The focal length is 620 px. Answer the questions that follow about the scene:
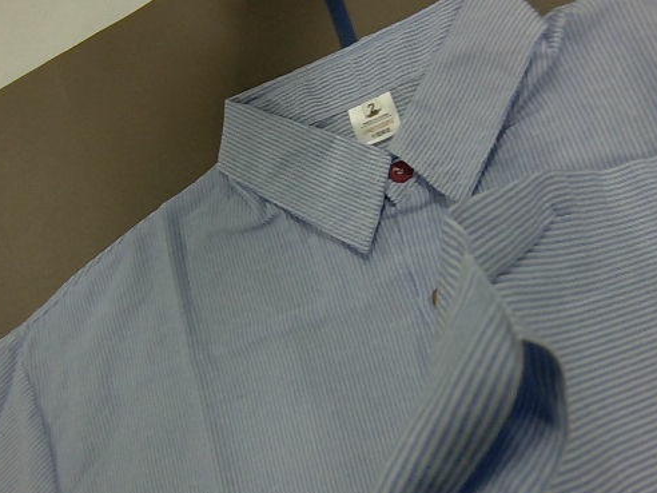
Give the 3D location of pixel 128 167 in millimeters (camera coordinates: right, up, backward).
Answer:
(-128, 51, -395)

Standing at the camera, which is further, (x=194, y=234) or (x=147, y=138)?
(x=147, y=138)

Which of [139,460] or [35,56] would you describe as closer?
[139,460]

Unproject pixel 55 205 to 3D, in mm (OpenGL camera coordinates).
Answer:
(-183, 28, -412)

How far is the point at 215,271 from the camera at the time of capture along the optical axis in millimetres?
358

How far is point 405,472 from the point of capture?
0.165m

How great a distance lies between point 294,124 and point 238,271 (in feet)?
0.293

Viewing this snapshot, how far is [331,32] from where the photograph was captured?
0.358 metres

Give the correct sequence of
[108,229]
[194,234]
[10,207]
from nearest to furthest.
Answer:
[194,234], [108,229], [10,207]

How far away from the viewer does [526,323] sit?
0.949 feet

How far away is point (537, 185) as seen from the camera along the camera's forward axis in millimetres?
298

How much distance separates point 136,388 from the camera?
14.35 inches

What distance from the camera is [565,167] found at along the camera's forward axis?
0.973ft

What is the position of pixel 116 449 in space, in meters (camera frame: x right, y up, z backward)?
(-0.123, -0.118, -0.361)

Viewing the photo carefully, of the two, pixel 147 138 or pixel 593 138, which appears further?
pixel 147 138

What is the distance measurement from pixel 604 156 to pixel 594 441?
0.129m

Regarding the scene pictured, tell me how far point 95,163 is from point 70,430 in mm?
169

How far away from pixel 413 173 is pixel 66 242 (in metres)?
0.233

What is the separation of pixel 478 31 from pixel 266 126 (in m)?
0.126

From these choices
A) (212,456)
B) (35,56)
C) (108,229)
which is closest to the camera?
(212,456)

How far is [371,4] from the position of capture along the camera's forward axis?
35.1cm

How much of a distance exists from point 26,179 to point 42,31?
24.4 centimetres

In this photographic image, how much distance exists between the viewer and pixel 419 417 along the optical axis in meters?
0.167
